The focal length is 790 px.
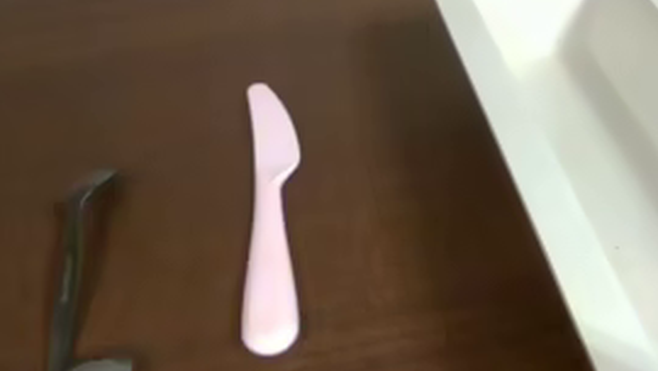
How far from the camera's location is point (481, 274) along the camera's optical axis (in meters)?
0.31

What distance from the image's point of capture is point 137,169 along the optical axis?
1.281 feet

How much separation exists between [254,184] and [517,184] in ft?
0.44

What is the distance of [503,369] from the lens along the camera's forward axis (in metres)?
0.28

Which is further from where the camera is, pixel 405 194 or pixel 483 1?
pixel 483 1

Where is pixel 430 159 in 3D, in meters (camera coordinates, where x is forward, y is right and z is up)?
(0.367, 0.046, 0.012)

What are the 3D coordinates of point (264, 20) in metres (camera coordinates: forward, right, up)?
(0.482, -0.040, 0.102)

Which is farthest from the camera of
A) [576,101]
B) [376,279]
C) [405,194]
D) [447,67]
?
[447,67]

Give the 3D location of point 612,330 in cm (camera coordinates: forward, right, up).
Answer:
(23.1, 8.0, -4.0)

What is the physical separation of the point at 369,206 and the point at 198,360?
0.10m

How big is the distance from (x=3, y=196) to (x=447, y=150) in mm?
218

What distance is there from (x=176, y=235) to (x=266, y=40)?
159 millimetres

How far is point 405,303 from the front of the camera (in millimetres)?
307

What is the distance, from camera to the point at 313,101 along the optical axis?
41.3 cm

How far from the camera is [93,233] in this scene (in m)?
0.36

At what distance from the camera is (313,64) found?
43.9 cm

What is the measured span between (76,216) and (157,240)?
0.04m

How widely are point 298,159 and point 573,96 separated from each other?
13.8cm

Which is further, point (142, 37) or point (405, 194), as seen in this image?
point (142, 37)

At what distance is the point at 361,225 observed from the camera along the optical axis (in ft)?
1.12

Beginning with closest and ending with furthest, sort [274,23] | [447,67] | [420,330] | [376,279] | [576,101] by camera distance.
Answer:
[420,330], [376,279], [576,101], [447,67], [274,23]

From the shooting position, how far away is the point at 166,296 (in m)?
0.33

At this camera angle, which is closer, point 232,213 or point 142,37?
point 232,213
